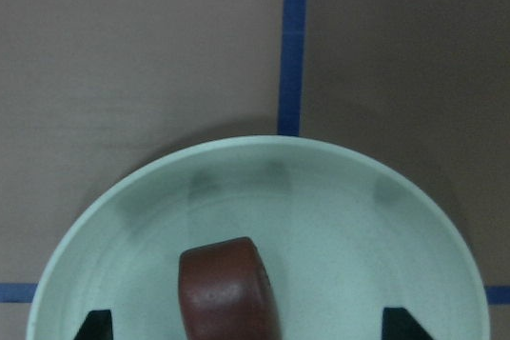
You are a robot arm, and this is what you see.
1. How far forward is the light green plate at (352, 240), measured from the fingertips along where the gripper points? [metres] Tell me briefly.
Close to 0.043 meters.
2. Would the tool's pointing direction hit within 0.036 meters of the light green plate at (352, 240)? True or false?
false
